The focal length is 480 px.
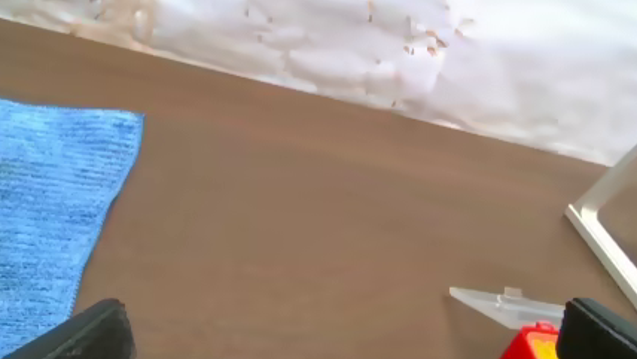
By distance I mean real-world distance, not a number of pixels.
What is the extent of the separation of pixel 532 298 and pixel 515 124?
0.34 m

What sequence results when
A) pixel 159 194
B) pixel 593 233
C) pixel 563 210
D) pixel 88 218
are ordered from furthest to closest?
pixel 563 210 > pixel 593 233 > pixel 159 194 > pixel 88 218

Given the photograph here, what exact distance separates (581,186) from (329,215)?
1.330 feet

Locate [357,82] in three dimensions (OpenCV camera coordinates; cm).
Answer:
(5.2, -12.6, 62.0)

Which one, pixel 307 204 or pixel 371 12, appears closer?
pixel 307 204

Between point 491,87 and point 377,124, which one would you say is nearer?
point 377,124

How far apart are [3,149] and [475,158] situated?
19.52 inches

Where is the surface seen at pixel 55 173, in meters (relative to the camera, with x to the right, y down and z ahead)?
(-0.190, -0.005, 0.355)

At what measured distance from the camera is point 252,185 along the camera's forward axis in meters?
0.42

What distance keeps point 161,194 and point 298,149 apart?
0.16 metres

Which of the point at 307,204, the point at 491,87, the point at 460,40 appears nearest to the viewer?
the point at 307,204

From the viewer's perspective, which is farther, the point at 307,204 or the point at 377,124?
the point at 377,124

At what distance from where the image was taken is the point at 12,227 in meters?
0.31

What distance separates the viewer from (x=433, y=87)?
634 millimetres

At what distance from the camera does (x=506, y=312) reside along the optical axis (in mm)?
382

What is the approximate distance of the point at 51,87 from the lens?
449 mm

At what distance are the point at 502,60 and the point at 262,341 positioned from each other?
19.69 inches

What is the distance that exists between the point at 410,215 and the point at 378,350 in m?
0.17

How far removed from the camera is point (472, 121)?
66.9cm

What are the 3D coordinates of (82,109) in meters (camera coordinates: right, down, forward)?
(-0.203, -0.061, 0.420)

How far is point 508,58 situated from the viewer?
62.4 centimetres

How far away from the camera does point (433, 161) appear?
0.56 m

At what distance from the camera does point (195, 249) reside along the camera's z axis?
341 mm
